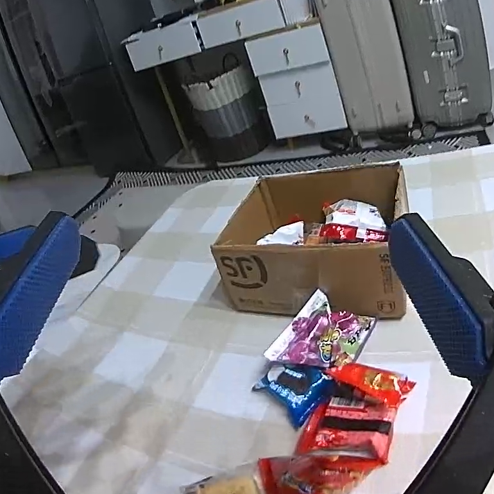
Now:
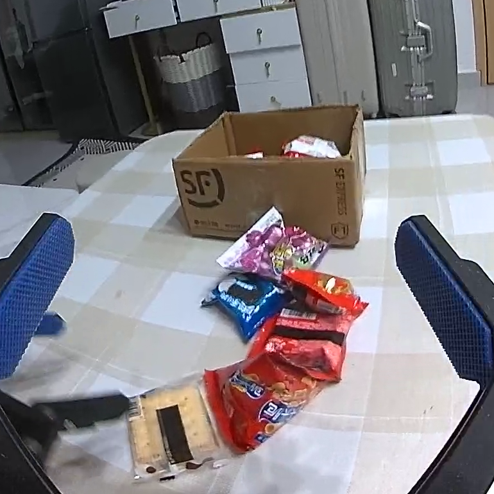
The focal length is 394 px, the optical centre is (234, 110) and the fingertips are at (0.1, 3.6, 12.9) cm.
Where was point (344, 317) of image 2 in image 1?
[390, 406]
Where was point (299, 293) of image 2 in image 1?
[346, 388]
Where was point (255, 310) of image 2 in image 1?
[304, 398]
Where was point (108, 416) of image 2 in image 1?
out of view
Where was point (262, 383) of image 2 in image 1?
[312, 483]
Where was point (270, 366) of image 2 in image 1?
[319, 472]
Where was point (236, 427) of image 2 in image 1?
out of view
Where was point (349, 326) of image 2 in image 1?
[395, 412]
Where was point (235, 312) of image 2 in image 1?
[285, 400]
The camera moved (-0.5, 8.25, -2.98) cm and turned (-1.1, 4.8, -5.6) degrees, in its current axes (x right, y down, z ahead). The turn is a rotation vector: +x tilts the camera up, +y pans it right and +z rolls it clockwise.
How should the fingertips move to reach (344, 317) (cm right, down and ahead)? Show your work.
In image 1: (390, 406)
Lens distortion: too large to triangulate
Estimated depth ≈ 29.1 cm
Right of the camera ≈ 9.3 cm
Down from the camera ≈ 17.6 cm
From the fingertips = (right, down, depth) - fingertips = (9.3, 17.6, 29.1) - (0.1, 3.6, 12.9) = (9.2, 14.0, 16.2) cm
Would closing now pinch that exact spot? no
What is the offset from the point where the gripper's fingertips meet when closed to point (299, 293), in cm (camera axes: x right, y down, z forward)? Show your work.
In image 1: (346, 388)
Lens distortion: too large to triangulate
Estimated depth ≈ 30.1 cm
Right of the camera ≈ 5.4 cm
Down from the camera ≈ 15.3 cm
From the fingertips = (right, down, depth) - fingertips = (5.4, 15.3, 30.1) - (0.1, 3.6, 12.9) = (5.3, 11.7, 17.2) cm
Would closing now pinch that exact spot? no
